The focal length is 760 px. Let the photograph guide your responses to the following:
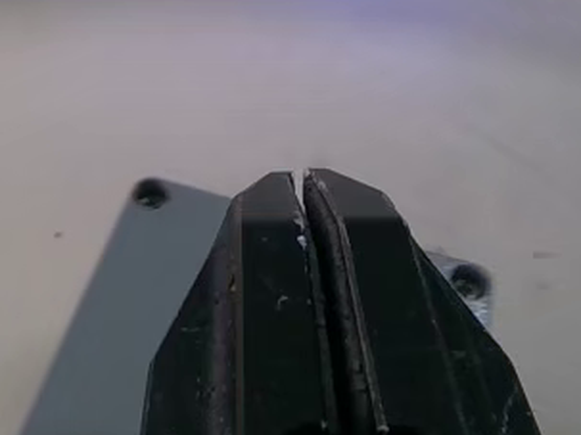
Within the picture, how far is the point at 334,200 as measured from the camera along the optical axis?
0.265 ft

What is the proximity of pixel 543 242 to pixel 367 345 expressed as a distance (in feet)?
0.58

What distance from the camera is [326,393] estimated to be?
63 millimetres

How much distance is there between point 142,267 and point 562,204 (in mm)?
141

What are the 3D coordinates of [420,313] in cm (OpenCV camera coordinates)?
(1.1, 0.8, 6.9)

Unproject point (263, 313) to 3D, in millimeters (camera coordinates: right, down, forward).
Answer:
(-2, 8, 67)

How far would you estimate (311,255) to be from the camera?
0.08m

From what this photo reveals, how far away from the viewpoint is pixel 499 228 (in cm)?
22.9

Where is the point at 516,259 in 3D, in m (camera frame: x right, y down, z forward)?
(0.064, 0.011, 0.223)

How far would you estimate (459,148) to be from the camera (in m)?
0.24

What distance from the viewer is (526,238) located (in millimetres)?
228

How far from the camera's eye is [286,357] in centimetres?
6.4

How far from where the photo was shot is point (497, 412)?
64mm

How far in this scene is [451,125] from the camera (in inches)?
9.82
